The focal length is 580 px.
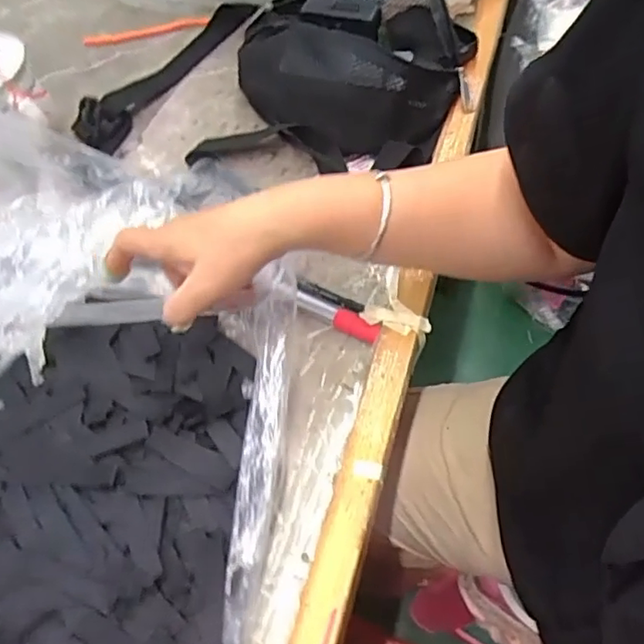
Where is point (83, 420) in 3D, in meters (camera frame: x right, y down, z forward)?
(-0.173, 0.073, 0.454)

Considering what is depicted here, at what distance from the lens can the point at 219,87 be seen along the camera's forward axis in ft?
2.160

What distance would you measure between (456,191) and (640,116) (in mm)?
185

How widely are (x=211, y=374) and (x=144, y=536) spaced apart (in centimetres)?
12.2

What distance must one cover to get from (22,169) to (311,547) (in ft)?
1.352

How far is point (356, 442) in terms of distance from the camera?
41.0cm

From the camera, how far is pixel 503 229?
1.302ft

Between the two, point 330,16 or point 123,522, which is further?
point 330,16

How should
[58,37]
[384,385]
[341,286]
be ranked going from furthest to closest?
[58,37], [341,286], [384,385]

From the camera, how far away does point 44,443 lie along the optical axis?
1.466 ft

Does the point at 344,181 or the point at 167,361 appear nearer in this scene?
the point at 344,181

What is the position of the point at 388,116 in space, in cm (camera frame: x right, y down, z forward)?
(6.4, -19.4, 55.0)

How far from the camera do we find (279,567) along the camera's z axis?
397 mm

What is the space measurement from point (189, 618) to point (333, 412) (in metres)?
0.164

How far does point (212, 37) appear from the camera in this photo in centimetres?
68.0

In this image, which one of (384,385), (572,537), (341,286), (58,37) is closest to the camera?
(572,537)

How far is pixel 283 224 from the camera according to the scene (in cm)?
37.4

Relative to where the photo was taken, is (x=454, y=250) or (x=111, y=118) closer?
(x=454, y=250)

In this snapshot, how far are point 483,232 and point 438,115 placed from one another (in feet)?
0.652

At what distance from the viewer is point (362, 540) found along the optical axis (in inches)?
14.97

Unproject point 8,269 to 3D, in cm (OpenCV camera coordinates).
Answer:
(-24.2, -4.1, 49.0)

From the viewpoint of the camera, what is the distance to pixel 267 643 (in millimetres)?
376

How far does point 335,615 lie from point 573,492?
0.537ft
